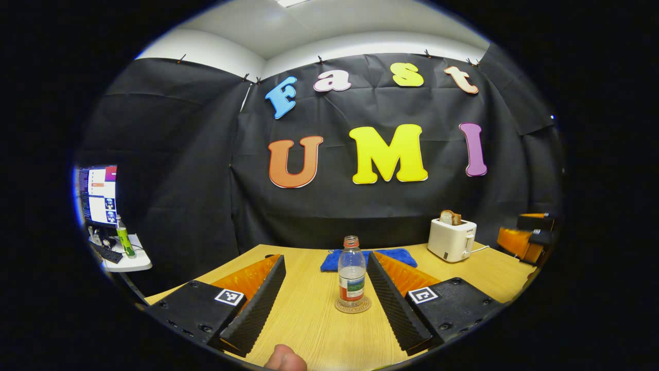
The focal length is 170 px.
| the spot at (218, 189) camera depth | 29.1 in |
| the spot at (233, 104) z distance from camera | 33.3 in |
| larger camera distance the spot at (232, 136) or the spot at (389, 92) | the spot at (232, 136) |
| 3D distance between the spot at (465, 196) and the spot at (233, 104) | 58.5 in |
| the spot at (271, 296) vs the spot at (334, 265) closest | the spot at (271, 296) |
